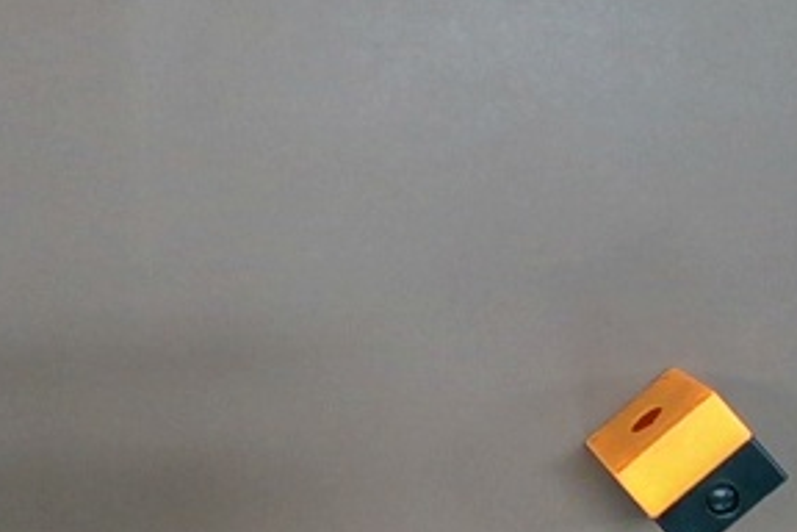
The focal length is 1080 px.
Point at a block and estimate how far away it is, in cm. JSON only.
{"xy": [679, 453], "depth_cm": 57.9}
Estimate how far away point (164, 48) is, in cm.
63.4
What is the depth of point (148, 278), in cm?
65.1
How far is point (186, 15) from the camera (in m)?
0.631
